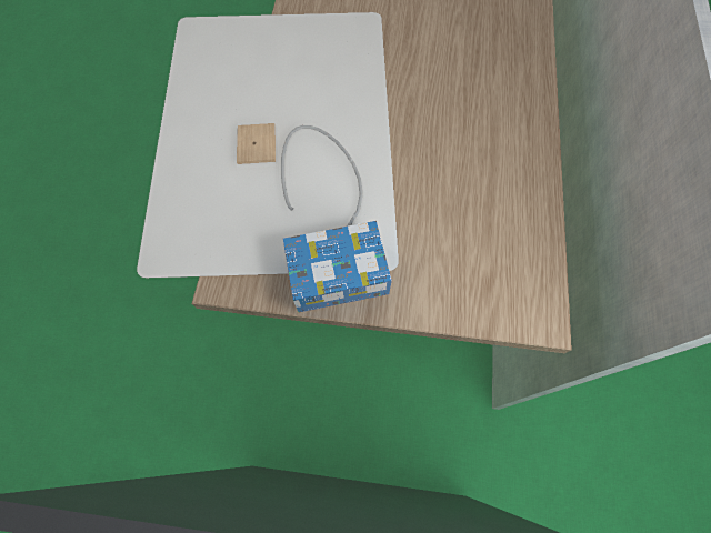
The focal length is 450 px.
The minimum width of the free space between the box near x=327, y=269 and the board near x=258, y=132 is 7.4 inches.
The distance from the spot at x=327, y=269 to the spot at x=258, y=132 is 13.0 inches.
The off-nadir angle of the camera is 22°.
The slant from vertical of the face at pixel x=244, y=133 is 90°.
